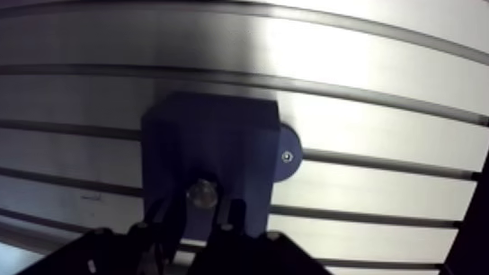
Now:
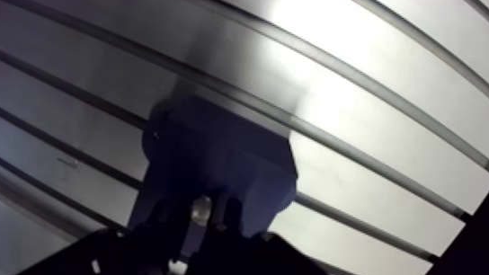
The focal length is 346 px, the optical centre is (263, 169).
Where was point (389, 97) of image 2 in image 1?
[365, 26]
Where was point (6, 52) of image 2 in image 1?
[2, 118]
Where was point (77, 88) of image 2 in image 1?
[74, 126]
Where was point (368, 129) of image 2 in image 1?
[356, 65]
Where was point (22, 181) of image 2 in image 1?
[56, 229]
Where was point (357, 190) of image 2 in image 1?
[369, 129]
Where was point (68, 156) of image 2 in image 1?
[87, 191]
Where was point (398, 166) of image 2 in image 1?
[401, 92]
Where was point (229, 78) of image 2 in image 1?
[203, 64]
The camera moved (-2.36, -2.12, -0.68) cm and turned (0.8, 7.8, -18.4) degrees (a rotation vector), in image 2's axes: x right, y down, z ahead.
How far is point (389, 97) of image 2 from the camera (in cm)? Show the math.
In image 1: (365, 26)
Lens distortion: too large to triangulate
Depth: about 23.8 cm
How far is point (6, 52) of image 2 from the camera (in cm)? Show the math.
In image 1: (2, 118)
Lens distortion: too large to triangulate
Depth: about 21.8 cm
